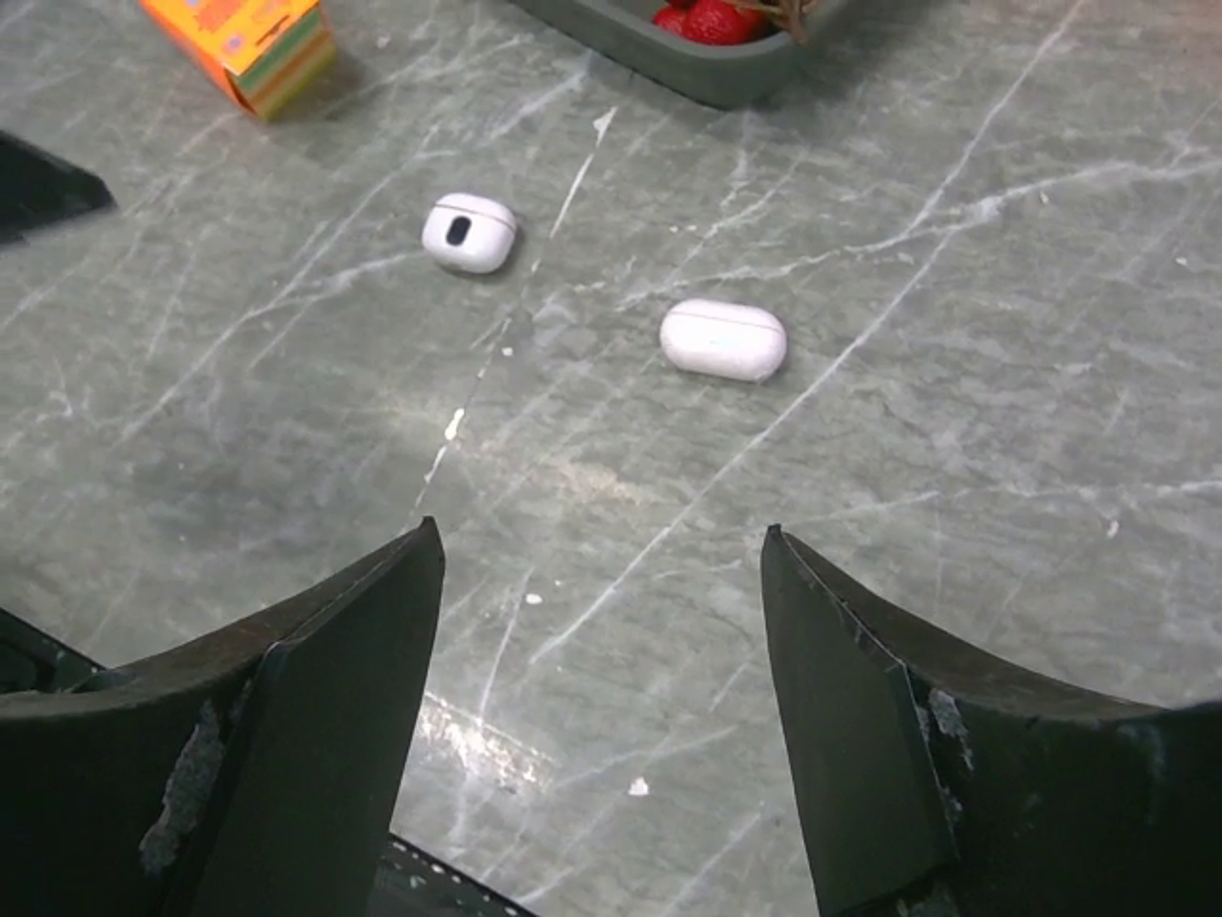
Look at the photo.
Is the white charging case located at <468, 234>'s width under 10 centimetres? yes
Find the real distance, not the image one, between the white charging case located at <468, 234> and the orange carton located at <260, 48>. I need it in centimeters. approximately 16.3 centimetres
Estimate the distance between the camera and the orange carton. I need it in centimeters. approximately 43.3 centimetres
